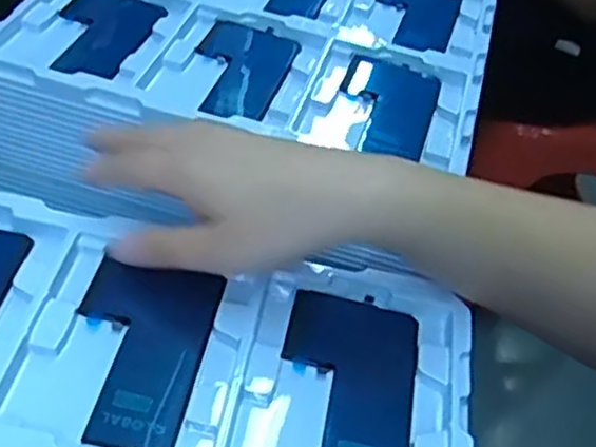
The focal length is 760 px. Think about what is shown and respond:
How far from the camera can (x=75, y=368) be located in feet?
1.138

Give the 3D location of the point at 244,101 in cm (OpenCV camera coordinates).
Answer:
(-3.5, -7.9, 49.2)

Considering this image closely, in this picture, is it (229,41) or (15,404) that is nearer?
(15,404)

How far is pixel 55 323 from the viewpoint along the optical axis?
360 mm

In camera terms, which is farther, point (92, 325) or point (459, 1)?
point (459, 1)

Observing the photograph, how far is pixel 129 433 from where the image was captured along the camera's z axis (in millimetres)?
325

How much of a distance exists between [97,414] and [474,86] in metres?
0.337

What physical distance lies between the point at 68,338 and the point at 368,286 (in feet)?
0.509

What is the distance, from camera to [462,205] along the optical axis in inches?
14.24

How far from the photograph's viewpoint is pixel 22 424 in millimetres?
316

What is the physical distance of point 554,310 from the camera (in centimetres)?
38.9

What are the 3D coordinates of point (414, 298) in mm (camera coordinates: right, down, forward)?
(61, 40, 397)

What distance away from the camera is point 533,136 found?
1.178 meters

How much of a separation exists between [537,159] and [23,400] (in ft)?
3.374

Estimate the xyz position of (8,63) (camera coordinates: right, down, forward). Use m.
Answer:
(-0.180, -0.099, 0.470)

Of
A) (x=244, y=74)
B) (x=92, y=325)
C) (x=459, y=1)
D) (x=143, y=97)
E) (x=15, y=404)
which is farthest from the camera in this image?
(x=459, y=1)

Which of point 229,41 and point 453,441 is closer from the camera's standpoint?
point 453,441

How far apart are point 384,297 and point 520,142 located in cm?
86.1

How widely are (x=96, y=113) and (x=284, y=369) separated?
0.682 feet

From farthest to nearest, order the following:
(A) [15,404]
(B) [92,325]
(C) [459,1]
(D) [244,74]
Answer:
(C) [459,1]
(D) [244,74]
(B) [92,325]
(A) [15,404]

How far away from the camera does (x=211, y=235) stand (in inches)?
13.98

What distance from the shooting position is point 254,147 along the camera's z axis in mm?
365

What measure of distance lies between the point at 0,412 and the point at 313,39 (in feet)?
1.104
